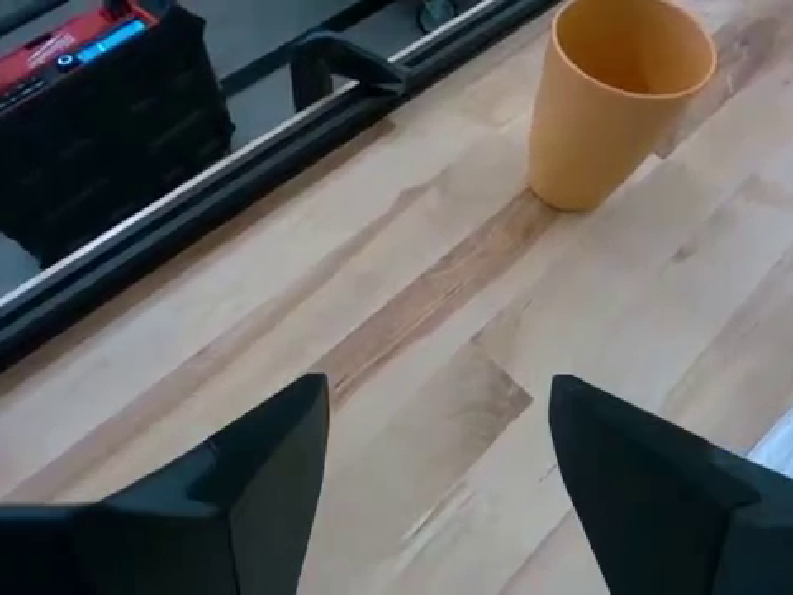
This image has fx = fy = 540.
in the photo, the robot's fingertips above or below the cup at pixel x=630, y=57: Below.
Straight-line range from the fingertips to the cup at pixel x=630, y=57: 26.7 cm.
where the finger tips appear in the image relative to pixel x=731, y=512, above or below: Above.
